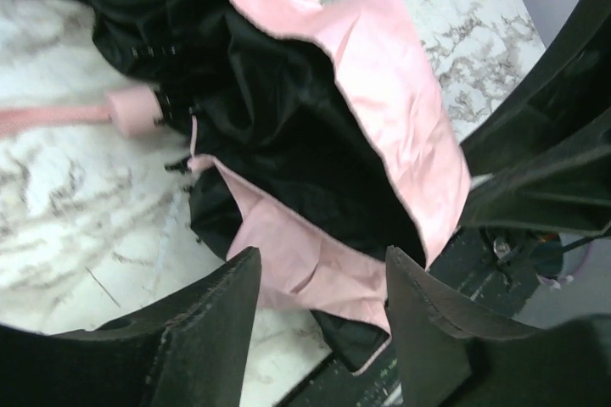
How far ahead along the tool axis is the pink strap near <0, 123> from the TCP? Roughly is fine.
10 centimetres.

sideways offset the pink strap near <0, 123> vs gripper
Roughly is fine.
Left 20 centimetres.

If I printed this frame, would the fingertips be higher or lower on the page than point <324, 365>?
Higher.

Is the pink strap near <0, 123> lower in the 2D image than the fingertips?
No.

